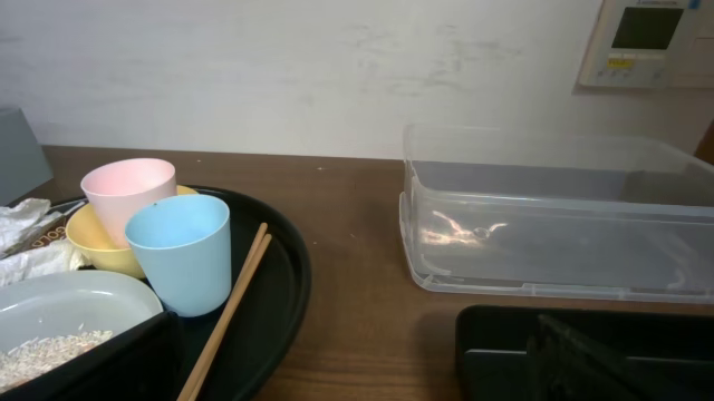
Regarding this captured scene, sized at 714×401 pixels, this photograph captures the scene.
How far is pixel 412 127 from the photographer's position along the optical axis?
44.6cm

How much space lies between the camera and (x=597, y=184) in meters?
0.490

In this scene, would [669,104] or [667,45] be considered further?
[669,104]

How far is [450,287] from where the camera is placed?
34.1cm

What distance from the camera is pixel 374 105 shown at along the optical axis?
22.78 inches

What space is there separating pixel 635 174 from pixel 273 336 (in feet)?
1.643

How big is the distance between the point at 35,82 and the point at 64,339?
1.661ft

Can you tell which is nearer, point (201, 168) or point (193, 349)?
point (193, 349)

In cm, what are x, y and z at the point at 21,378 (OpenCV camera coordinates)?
(-22.7, 12.3, 24.6)

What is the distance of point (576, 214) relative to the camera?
292mm

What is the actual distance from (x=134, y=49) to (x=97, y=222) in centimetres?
32.2

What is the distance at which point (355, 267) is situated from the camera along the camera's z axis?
37.3 cm

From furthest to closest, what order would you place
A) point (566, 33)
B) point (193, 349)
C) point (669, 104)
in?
1. point (669, 104)
2. point (566, 33)
3. point (193, 349)

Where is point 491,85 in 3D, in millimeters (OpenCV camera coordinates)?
(213, -177, 558)

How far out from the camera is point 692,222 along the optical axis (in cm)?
29.1

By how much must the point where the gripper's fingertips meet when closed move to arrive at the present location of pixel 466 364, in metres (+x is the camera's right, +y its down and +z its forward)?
(0.085, 0.090, 0.176)

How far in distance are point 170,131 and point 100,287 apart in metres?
0.361

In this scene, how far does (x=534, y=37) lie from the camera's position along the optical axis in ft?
1.718

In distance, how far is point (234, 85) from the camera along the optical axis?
1.864 feet

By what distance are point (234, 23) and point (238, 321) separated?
430 mm

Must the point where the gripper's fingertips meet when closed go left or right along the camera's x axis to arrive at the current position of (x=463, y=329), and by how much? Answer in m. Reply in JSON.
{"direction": "right", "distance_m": 0.081}

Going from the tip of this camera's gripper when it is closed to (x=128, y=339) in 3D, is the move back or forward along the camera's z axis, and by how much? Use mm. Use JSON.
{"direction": "back", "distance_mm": 20}

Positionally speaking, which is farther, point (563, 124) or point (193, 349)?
point (563, 124)

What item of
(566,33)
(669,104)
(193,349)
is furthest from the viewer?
(669,104)

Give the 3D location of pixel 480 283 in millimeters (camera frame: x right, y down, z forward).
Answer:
(120, 80, 343)

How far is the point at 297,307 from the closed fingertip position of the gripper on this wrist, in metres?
0.213

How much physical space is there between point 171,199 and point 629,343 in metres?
0.388
